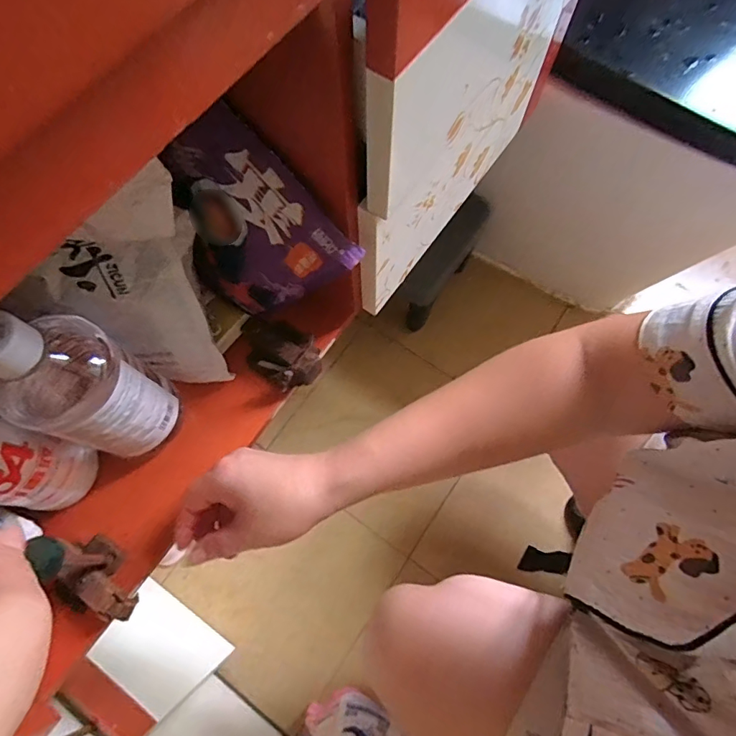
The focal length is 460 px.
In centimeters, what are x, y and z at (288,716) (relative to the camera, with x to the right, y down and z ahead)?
(-11.8, 51.8, 68.9)

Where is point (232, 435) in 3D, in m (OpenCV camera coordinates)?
(-0.114, 0.056, 0.391)

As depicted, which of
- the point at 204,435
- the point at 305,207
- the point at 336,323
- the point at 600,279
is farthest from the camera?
the point at 600,279

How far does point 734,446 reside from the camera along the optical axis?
0.219 meters

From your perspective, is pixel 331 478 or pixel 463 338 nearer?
pixel 331 478

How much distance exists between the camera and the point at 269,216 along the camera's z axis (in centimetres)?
31.1

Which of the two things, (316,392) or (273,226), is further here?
(316,392)

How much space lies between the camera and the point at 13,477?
290 mm

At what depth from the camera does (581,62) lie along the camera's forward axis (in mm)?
497

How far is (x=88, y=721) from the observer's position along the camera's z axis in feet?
1.464

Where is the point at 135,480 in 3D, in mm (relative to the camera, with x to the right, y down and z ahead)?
(-185, 90, 370)

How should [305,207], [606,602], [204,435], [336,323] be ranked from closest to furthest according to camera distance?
[606,602], [305,207], [204,435], [336,323]

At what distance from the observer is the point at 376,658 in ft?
1.424

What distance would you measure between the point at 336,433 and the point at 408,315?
0.251m

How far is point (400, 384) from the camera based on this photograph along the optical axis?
865 millimetres

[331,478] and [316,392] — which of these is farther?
[316,392]

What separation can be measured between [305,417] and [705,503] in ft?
2.136

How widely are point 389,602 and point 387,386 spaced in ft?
1.457

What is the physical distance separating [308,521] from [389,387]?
0.565 meters

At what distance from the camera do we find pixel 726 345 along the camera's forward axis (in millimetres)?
229

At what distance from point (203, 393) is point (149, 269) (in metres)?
0.119

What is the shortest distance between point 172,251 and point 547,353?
265mm

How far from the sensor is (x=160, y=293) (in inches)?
12.85
